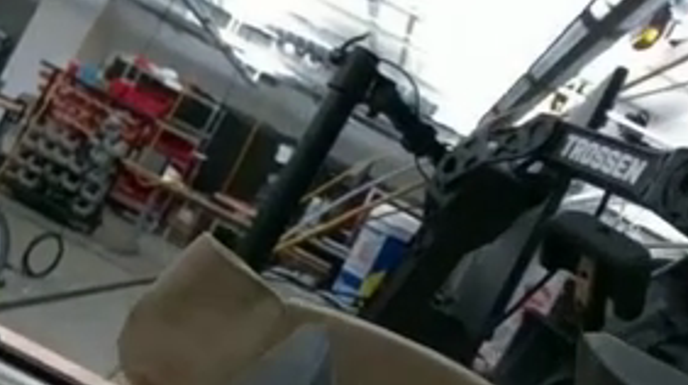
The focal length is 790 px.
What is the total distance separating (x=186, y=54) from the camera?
16.185ft

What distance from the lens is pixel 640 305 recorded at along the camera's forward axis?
1.337ft

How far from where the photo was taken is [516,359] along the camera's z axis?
0.40 metres

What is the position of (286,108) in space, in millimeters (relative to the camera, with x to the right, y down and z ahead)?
(-343, -510, 4907)

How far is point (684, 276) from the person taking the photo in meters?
0.42

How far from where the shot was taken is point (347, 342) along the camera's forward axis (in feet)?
0.95

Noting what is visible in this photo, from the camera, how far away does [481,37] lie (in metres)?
4.82

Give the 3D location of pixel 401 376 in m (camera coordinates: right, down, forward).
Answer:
(0.021, 0.068, 0.288)

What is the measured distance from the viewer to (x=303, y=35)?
16.294ft

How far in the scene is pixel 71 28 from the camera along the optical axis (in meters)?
4.85

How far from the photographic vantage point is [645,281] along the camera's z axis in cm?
40.6
